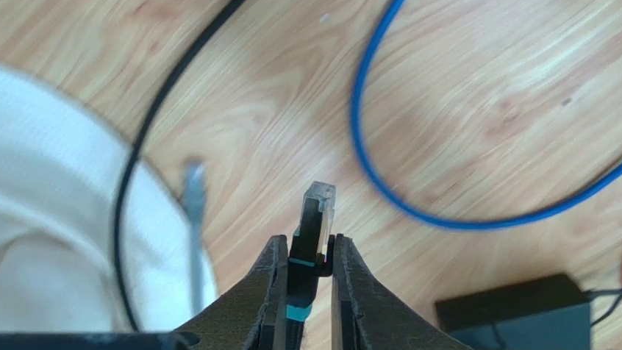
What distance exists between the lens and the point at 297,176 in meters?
0.322

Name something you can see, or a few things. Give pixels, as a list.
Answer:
- clear-tipped plug [317,204]

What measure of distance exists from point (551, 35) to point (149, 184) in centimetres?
27.0

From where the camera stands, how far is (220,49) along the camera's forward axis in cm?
28.8

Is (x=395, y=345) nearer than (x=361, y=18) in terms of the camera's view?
Yes

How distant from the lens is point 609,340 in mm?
388

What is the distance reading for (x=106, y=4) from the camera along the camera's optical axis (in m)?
0.276

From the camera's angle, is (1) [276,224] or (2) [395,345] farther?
(1) [276,224]

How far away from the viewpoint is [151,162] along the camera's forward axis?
1.032ft

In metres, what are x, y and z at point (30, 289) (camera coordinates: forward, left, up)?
(0.249, 0.148, -0.060)

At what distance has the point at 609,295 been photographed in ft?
1.197

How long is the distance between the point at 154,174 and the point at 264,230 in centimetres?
8.4

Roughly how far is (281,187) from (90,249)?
12.4 cm

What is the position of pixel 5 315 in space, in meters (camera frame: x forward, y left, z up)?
(0.238, 0.155, -0.071)

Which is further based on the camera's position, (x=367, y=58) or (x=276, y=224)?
(x=276, y=224)

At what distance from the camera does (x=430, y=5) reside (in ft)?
0.925

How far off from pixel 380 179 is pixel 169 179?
14.2cm

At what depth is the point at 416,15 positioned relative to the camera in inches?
11.17
